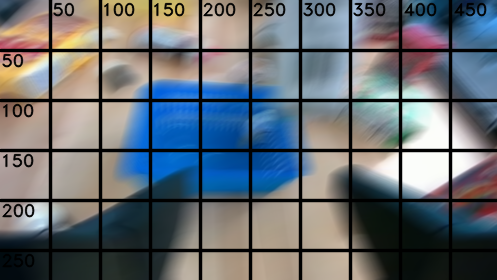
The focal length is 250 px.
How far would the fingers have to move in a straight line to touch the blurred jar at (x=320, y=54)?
7.9 cm
